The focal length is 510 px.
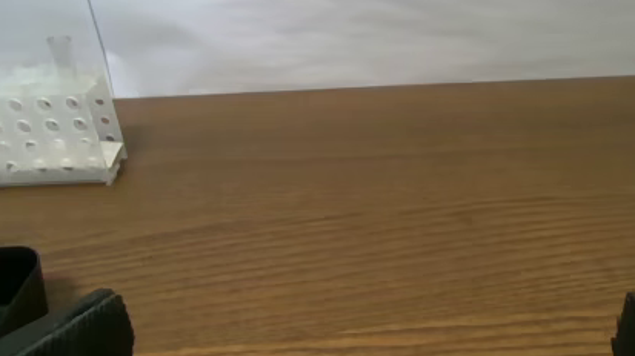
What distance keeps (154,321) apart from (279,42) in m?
0.379

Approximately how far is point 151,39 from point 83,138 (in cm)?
19.8

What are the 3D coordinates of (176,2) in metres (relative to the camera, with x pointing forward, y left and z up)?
(0.577, 0.156, 0.197)

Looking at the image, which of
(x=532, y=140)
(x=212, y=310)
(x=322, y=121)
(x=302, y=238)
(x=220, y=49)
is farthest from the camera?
(x=220, y=49)

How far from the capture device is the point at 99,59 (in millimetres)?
606

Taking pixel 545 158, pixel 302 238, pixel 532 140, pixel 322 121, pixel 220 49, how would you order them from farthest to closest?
pixel 220 49 > pixel 322 121 > pixel 532 140 > pixel 545 158 > pixel 302 238

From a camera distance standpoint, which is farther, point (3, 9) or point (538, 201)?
point (3, 9)

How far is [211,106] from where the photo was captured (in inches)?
23.86

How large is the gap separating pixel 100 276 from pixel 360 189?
213 millimetres

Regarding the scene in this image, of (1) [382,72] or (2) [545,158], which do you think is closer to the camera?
(2) [545,158]

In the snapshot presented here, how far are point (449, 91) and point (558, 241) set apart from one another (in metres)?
0.294

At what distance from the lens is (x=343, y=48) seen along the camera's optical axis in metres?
0.615

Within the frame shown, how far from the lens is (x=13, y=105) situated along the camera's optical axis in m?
0.424

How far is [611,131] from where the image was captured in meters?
0.520

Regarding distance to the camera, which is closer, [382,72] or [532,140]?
[532,140]

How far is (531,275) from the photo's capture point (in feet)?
1.133

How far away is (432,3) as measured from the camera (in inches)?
23.24

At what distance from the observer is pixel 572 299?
324mm

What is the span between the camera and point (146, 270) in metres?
0.373

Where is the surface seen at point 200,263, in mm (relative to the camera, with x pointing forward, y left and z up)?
(377, 83, -62)

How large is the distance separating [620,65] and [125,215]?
2.098 feet

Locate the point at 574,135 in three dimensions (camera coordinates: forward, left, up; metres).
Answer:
(0.513, -0.276, 0.045)

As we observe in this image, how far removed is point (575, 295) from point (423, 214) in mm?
132
